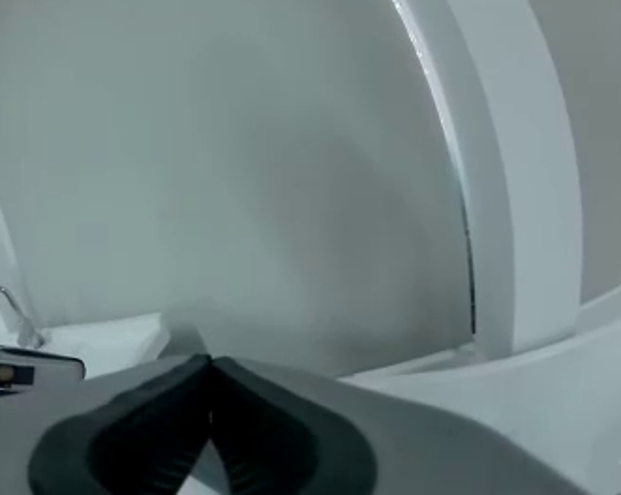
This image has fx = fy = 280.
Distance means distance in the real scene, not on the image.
A straight line from the spot at (237, 12) to the spot at (333, 317) would be 863 mm long.
In the real scene, the spot at (333, 126) and the spot at (27, 169) are separated by 1090 mm, point to point.
The spot at (27, 169) and the spot at (233, 8) differ in depth, and the closer of them is the spot at (233, 8).
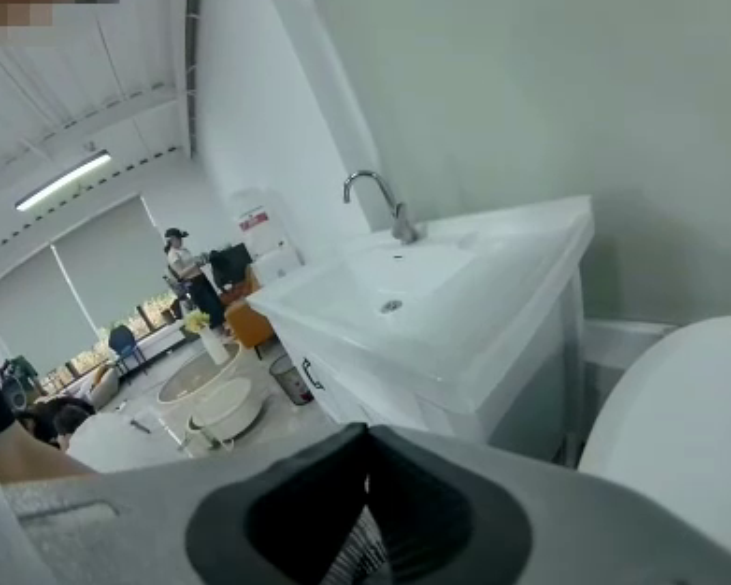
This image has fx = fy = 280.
A straight line from the spot at (105, 395) to the spot at (242, 404) would be 3554 mm long.
In the real scene, the spot at (294, 34) and the spot at (290, 408) are separated by 1995 mm, point to point.
The spot at (122, 389) and the spot at (294, 34) differ in depth, and the closer of them is the spot at (294, 34).
